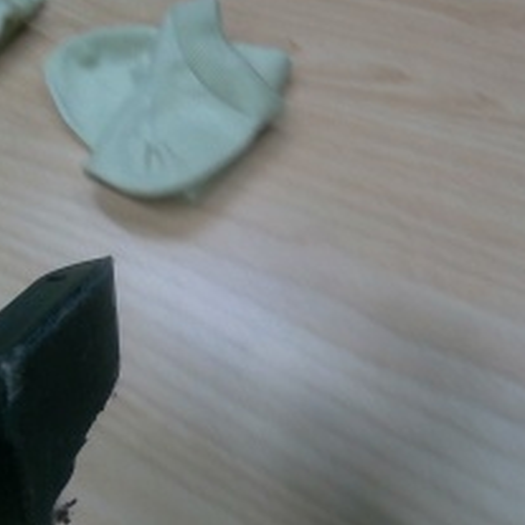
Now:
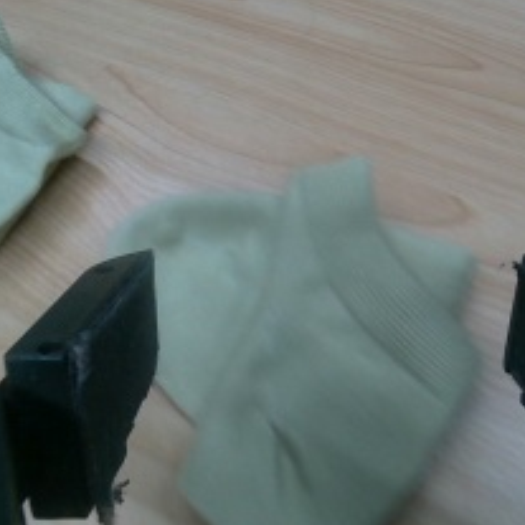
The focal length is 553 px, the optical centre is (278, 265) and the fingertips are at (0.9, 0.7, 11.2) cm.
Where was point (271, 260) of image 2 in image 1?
[153, 58]
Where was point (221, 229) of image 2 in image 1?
[125, 52]
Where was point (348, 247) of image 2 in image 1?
[200, 42]
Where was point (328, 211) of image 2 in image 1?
[189, 25]
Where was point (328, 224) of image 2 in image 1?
[188, 31]
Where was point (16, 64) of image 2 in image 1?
out of view
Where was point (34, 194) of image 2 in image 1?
out of view
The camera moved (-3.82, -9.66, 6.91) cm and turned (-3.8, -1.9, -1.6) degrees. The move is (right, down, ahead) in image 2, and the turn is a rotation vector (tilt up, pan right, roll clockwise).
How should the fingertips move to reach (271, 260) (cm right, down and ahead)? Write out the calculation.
Match in image 1: (153, 58)
Lens distortion: small
With the camera's turn undone = (153, 58) rotated by (3.8, 1.9, 1.6) degrees = (175, 13)
Shift in y = 13 - 260 = -247 px
Pixels from centre = 13 - 265 = -252 px
Depth = (focal length * move down - pixels from centre * move ahead) / shift = (553 * (-9.66) - (-252) * 6.91) / (-247) = (-5341.98 - (-1741.32)) / (-247) = -3600.66 / (-247) = 14.6 cm
Right of the camera = (x - centre x) * depth / focal length = (271 - 278) * 14.6 / 553 = -0.2 cm
Down from the camera = (y - centre y) * depth / focal length = (260 - 265) * 14.6 / 553 = -0.1 cm
Offset = (right, down, depth) - fingertips = (-0.2, -0.1, 14.6) - (0.9, 0.7, 11.2) = (-1.1, -0.8, 3.4) cm
If I closed now, would that point be between the fingertips? no
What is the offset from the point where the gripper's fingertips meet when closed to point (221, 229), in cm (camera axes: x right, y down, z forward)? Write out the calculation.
Match in image 1: (125, 52)
Lens distortion: small
With the camera's turn undone = (125, 52) rotated by (3.8, 1.9, 1.6) degrees = (147, 7)
Shift in y = 7 - 229 = -222 px
Pixels from centre = 7 - 265 = -258 px
Depth = (focal length * move down - pixels from centre * move ahead) / shift = (553 * (-9.66) - (-258) * 6.91) / (-222) = (-5341.98 - (-1782.78)) / (-222) = -3559.2 / (-222) = 16.0 cm
Right of the camera = (x - centre x) * depth / focal length = (221 - 278) * 16.0 / 553 = -1.6 cm
Down from the camera = (y - centre y) * depth / focal length = (229 - 265) * 16.0 / 553 = -1.0 cm
Offset = (right, down, depth) - fingertips = (-1.6, -1.0, 16.0) - (0.9, 0.7, 11.2) = (-2.5, -1.7, 4.8) cm
If I closed now, would that point be between the fingertips? no
